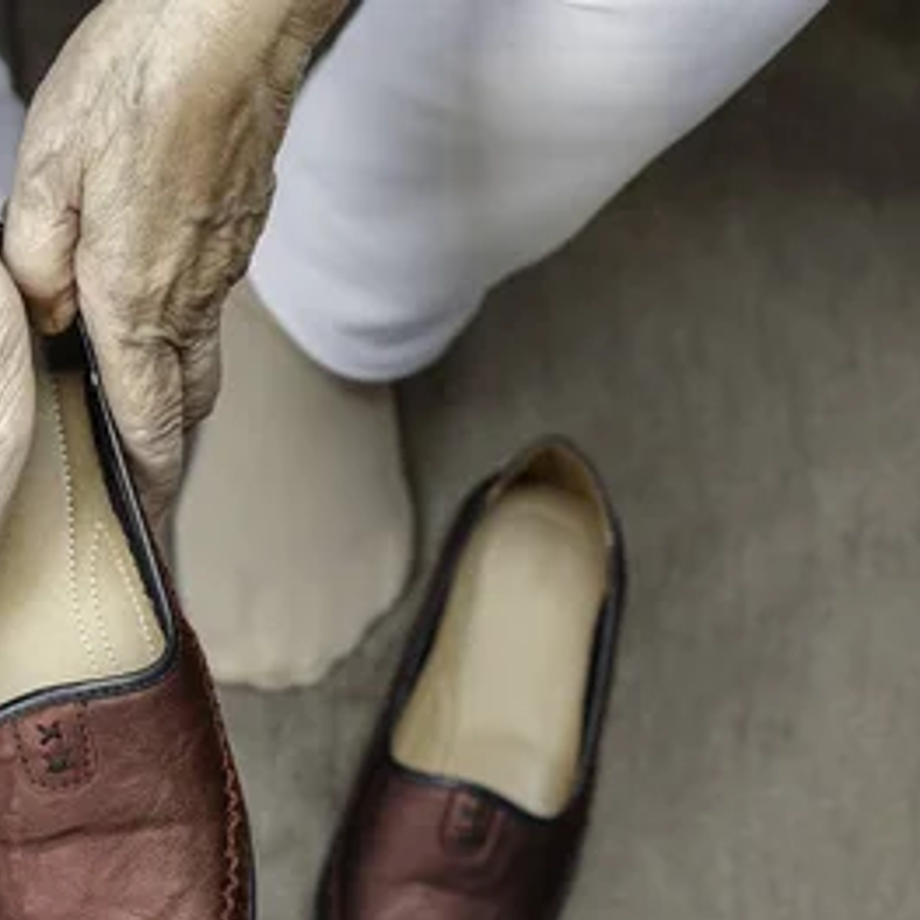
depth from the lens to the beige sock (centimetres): 103.3
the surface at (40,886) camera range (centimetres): 80.3
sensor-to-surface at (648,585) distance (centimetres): 106.5
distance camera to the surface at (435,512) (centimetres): 107.6
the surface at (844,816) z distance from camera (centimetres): 103.5
